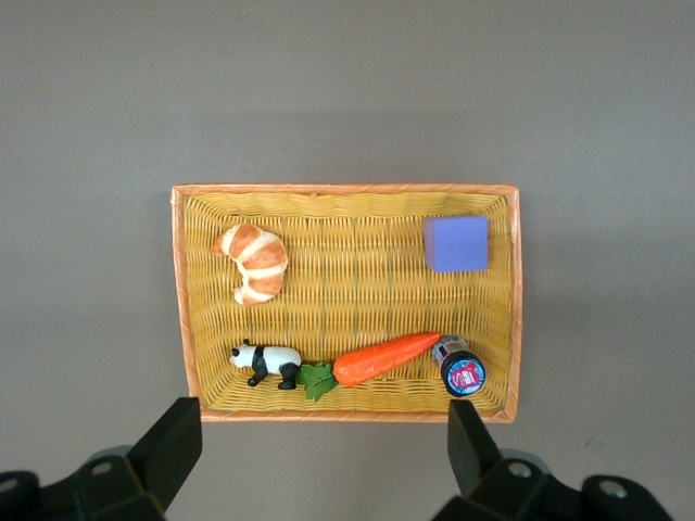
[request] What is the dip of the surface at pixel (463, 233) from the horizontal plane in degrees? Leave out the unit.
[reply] 1
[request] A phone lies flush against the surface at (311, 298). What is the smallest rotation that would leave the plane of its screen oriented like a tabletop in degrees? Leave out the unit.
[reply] 1
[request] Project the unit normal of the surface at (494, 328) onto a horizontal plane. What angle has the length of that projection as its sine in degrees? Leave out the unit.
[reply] 67
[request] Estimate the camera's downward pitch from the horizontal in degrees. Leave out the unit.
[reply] 83
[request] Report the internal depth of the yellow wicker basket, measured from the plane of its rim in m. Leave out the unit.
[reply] 0.063
